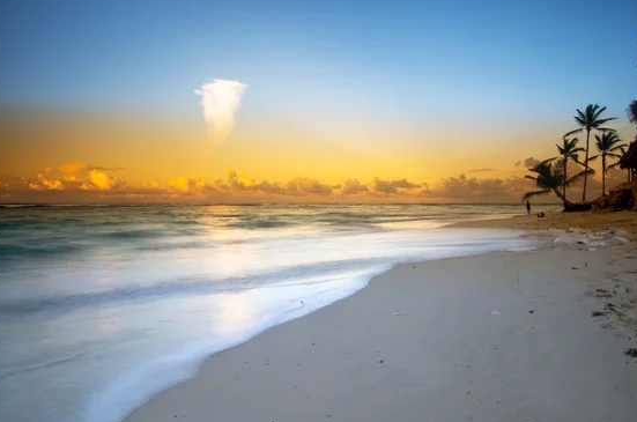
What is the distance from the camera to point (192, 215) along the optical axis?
2441 inches

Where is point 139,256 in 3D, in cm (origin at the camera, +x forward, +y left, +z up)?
(1560, 780, -197)

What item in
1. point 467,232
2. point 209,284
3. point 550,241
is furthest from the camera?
point 467,232

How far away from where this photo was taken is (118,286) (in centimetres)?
928

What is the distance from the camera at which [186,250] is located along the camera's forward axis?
17313mm

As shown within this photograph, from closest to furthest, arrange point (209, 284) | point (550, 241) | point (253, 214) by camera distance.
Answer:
point (209, 284) < point (550, 241) < point (253, 214)

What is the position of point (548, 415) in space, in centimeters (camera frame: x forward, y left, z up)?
(244, -163, -145)

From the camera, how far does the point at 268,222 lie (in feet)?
141

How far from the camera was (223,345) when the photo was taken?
454cm

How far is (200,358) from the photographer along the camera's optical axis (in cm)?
416

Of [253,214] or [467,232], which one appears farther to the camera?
[253,214]

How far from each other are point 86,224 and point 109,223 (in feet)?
7.13

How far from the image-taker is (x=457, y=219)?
4177 cm

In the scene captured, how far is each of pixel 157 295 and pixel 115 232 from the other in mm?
23490

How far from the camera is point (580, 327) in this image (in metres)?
3.82

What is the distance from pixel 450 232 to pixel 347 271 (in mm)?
13239

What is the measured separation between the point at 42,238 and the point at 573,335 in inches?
1140

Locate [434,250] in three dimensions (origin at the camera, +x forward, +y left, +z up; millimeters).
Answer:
(12441, -4129, -1408)

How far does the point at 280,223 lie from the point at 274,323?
3574 cm

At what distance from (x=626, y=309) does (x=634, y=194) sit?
1019 inches

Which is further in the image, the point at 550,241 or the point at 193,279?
the point at 550,241

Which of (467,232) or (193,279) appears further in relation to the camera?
(467,232)

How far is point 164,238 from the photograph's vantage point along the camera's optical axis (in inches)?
944
